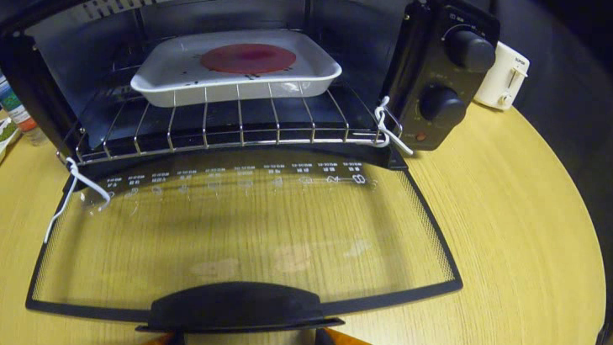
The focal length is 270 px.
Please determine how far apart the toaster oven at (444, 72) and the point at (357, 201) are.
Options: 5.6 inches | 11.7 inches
5.6 inches
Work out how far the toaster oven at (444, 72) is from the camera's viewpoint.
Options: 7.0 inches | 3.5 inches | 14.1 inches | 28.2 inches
7.0 inches
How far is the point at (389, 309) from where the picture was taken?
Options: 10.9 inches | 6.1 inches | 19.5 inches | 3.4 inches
6.1 inches
